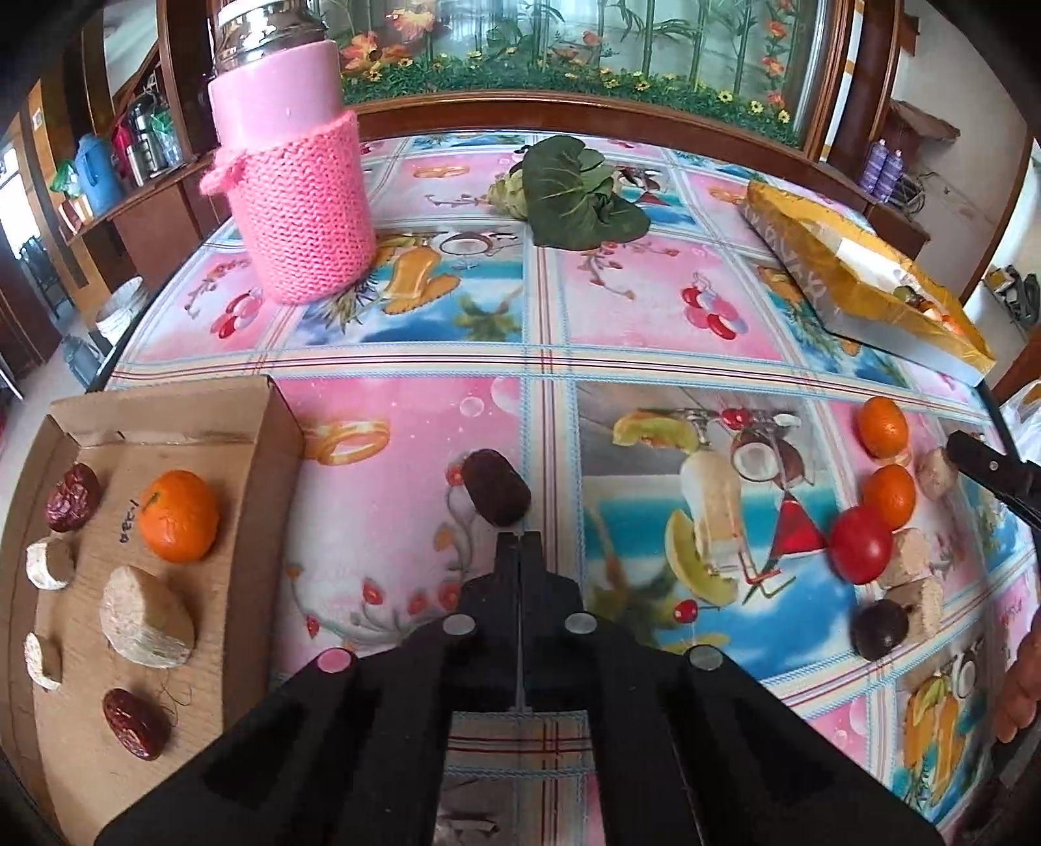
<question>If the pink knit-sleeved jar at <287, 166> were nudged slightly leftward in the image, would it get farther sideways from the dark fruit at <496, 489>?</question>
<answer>yes</answer>
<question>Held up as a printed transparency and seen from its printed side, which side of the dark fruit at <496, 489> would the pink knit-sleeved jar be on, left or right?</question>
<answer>left</answer>
